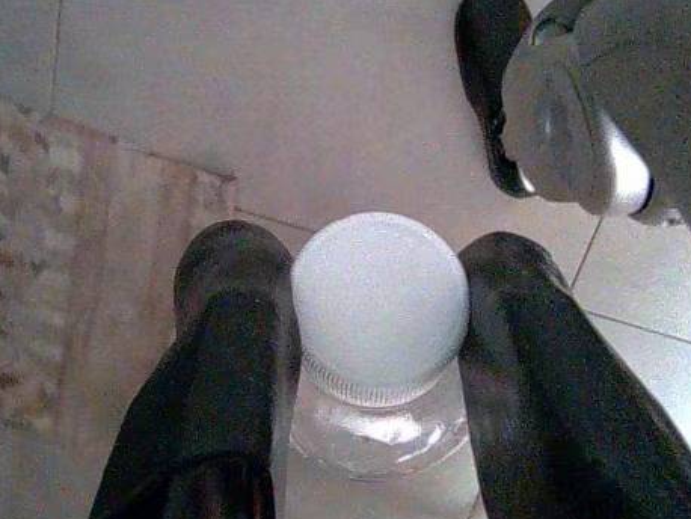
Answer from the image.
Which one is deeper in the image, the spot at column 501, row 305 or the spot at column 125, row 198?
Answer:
spot at column 125, row 198
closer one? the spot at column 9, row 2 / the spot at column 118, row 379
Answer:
spot at column 9, row 2
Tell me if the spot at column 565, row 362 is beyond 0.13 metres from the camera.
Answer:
No.
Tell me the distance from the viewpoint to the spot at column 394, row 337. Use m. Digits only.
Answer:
0.089
